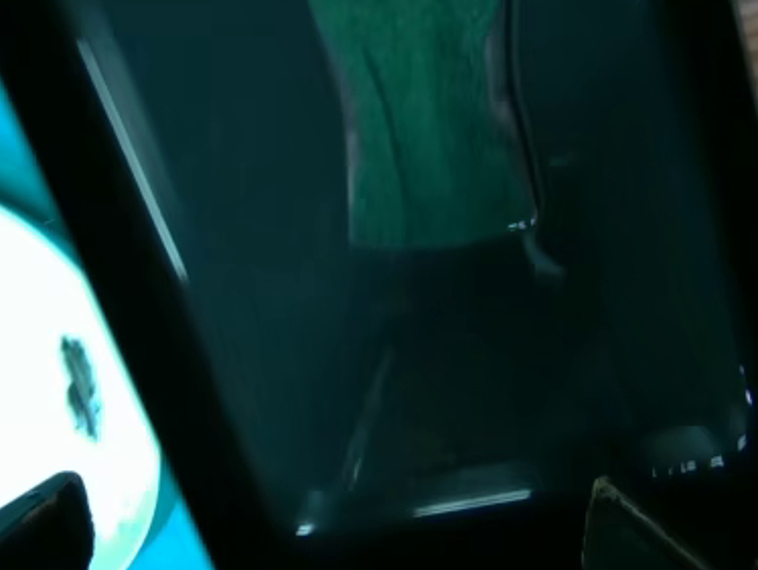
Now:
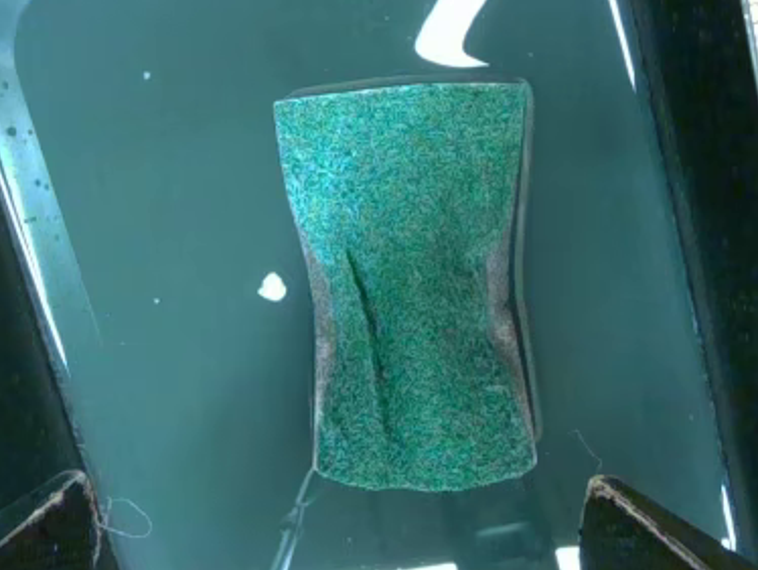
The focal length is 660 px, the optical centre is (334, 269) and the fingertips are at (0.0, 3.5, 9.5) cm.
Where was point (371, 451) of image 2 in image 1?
[396, 217]
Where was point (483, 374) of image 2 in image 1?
[483, 141]
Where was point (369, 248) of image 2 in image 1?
[380, 42]
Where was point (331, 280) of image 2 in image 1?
[352, 77]
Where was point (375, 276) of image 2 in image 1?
[387, 67]
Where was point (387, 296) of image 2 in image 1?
[398, 83]
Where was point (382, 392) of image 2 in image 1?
[400, 166]
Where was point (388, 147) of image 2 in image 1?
out of view
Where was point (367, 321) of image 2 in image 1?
[383, 107]
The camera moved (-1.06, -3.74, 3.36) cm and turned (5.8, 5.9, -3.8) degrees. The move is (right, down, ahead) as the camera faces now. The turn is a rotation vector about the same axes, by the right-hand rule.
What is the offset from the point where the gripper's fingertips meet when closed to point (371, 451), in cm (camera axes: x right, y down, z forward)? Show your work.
Match in image 1: (396, 217)
Lens distortion: small
Corrected for the turn = (396, 217) rotated by (-5.8, -5.9, 3.8) degrees = (329, 286)
Parallax in y = 286 - 451 = -165 px
Pixels from centre = 286 - 269 = 17 px
Depth = (focal length * move down - pixels from centre * move ahead) / parallax = (660 * (-3.74) - 17 * 3.36) / (-165) = (-2468.4 - 57.12) / (-165) = -2525.52 / (-165) = 15.3 cm
Right of the camera = (x - centre x) * depth / focal length = (371 - 334) * 15.3 / 660 = 0.9 cm
Down from the camera = (y - centre y) * depth / focal length = (451 - 269) * 15.3 / 660 = 4.2 cm
Offset = (right, down, depth) - fingertips = (0.9, 4.2, 15.3) - (0.0, 3.5, 9.5) = (0.9, 0.7, 5.8) cm
Would closing now pinch that exact spot? no
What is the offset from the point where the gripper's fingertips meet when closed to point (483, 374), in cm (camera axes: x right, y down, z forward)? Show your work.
Match in image 1: (483, 141)
Lens distortion: small
Corrected for the turn = (483, 141) rotated by (-5.8, -5.9, 3.8) degrees = (417, 218)
Parallax in y = 218 - 374 = -156 px
Pixels from centre = 218 - 269 = -51 px
Depth = (focal length * move down - pixels from centre * move ahead) / parallax = (660 * (-3.74) - (-51) * 3.36) / (-156) = (-2468.4 - (-171.36)) / (-156) = -2297.04 / (-156) = 14.7 cm
Right of the camera = (x - centre x) * depth / focal length = (483 - 334) * 14.7 / 660 = 3.3 cm
Down from the camera = (y - centre y) * depth / focal length = (374 - 269) * 14.7 / 660 = 2.3 cm
Offset = (right, down, depth) - fingertips = (3.3, 2.3, 14.7) - (0.0, 3.5, 9.5) = (3.3, -1.2, 5.2) cm
Would closing now pinch that exact spot? no
